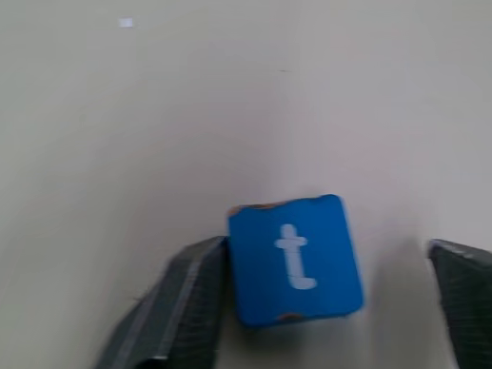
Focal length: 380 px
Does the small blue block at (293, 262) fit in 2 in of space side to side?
Yep.
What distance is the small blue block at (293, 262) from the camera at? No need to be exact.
4 in.
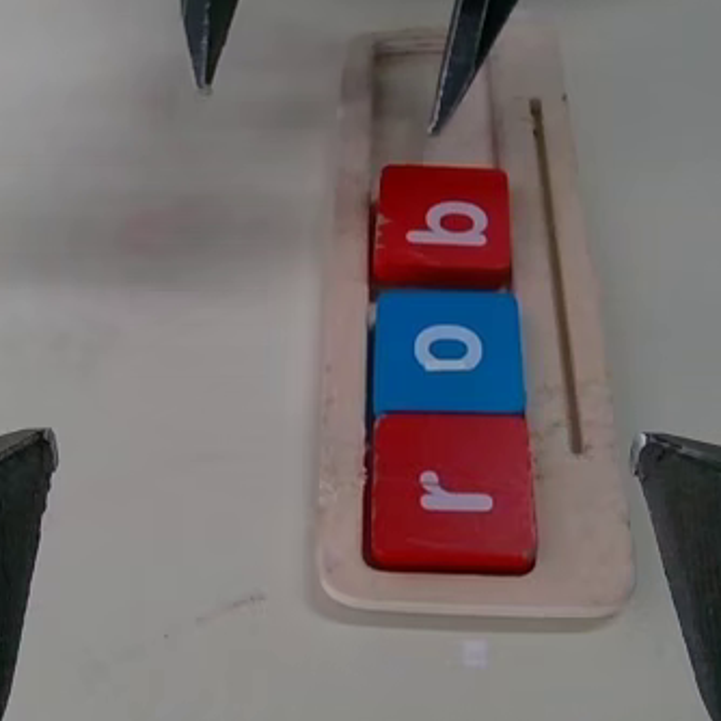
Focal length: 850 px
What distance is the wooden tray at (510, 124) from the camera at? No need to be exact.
8 in.
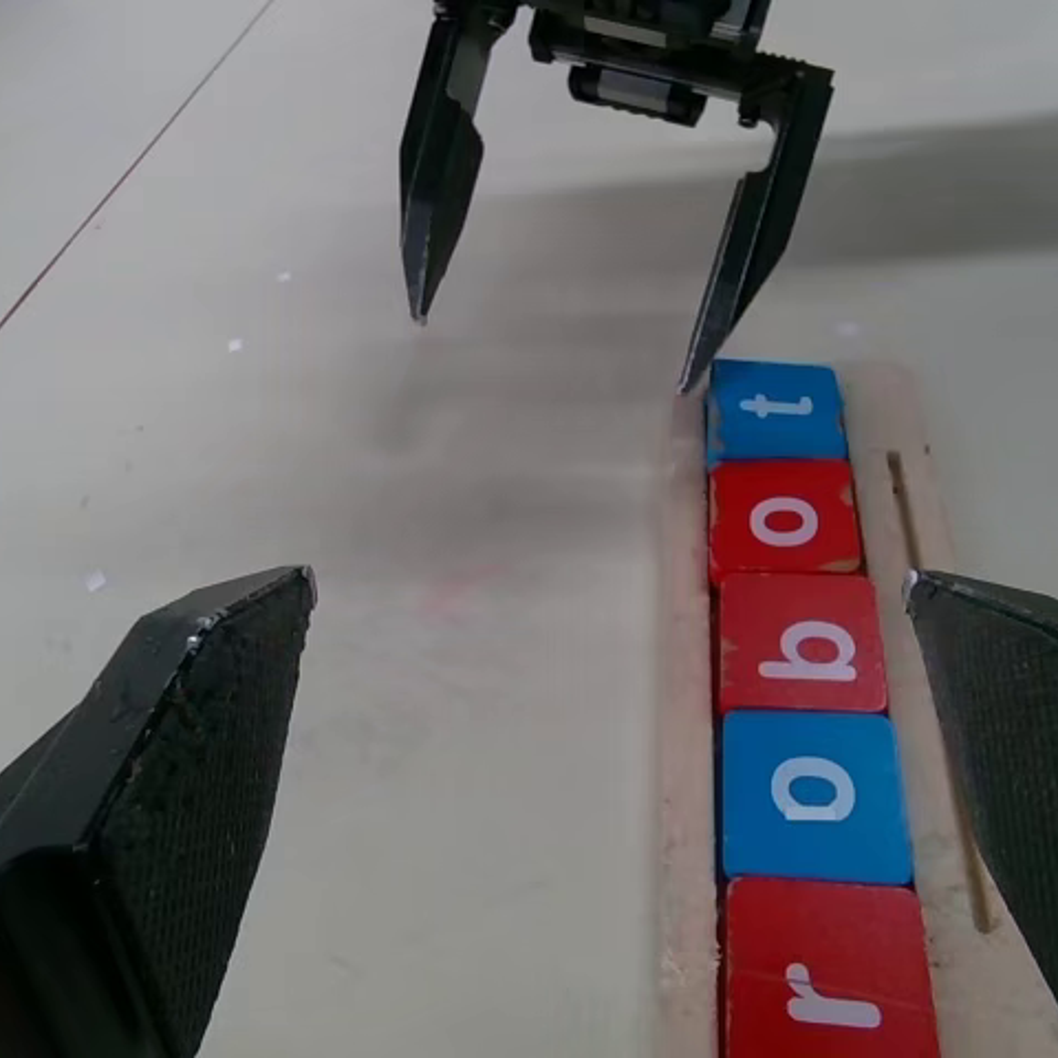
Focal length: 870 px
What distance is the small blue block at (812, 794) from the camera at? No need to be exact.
6 in.
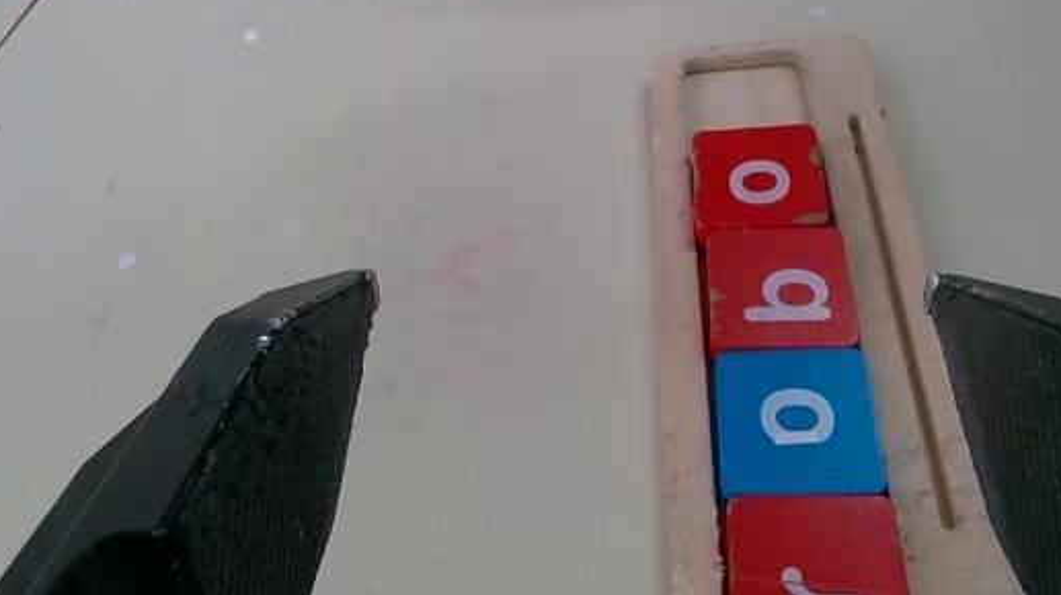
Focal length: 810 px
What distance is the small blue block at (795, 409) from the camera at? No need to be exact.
6 in.
